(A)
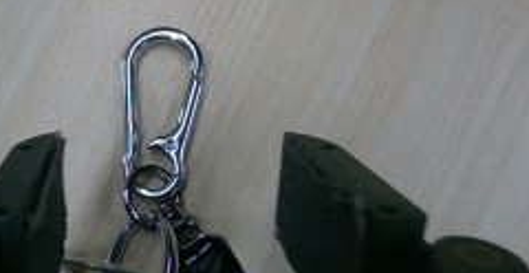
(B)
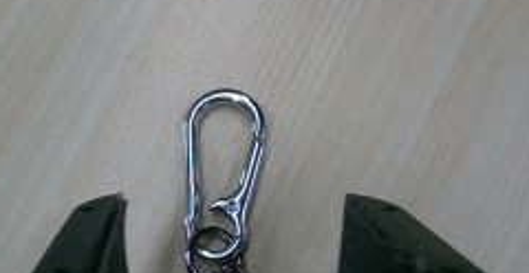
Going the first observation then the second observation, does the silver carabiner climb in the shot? No.
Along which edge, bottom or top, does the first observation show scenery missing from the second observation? Bottom.
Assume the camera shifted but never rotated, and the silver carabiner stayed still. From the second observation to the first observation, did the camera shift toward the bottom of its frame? Yes.
